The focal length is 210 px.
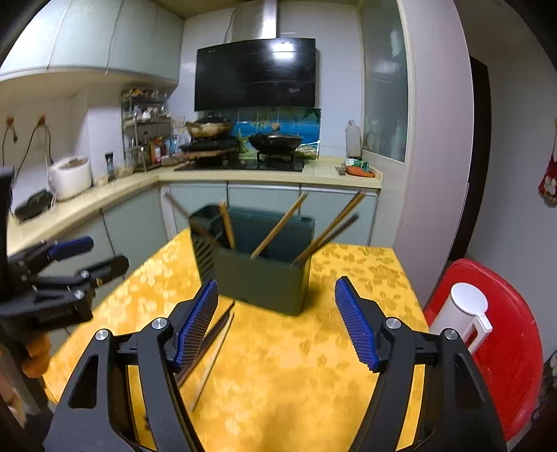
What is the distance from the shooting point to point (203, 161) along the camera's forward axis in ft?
4.08

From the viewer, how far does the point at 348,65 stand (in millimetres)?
1129

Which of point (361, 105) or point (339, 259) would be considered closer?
point (339, 259)

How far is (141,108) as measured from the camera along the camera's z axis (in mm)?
1100

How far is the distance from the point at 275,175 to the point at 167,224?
0.74m

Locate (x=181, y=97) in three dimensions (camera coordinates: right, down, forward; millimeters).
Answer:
(-759, -1048, 1365)

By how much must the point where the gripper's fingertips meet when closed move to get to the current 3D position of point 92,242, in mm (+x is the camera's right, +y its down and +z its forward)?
(-215, -20, 51)

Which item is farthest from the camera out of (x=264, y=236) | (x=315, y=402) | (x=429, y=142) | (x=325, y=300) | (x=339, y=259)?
(x=429, y=142)

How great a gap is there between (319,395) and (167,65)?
1921 mm

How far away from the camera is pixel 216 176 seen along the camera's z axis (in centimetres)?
103.9

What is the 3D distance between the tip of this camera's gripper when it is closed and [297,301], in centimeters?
23.2

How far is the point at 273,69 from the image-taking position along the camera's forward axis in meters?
1.11

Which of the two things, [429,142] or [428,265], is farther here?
[428,265]

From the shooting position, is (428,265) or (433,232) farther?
(428,265)

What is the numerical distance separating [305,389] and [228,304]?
0.714 feet

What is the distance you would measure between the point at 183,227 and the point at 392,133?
121.9cm

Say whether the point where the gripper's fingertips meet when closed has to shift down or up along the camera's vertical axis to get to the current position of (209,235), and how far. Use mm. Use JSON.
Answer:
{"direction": "up", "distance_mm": 24}

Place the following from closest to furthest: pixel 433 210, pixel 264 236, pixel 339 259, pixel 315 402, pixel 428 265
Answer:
pixel 315 402, pixel 264 236, pixel 339 259, pixel 433 210, pixel 428 265

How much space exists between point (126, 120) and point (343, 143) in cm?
152.5

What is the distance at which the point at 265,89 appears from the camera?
1.18 m

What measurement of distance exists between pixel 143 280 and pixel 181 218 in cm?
80.8

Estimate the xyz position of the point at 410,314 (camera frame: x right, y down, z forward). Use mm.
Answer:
(264, 171, 337)

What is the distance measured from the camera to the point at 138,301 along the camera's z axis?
0.36 meters

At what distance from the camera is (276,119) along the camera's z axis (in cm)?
137.8

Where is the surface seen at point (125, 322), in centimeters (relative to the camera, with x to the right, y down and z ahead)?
(-28.7, 18.1, 30.5)

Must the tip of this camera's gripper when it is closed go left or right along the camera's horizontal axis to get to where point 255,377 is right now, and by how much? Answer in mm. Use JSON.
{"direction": "left", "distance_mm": 30}

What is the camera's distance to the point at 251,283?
0.35 meters
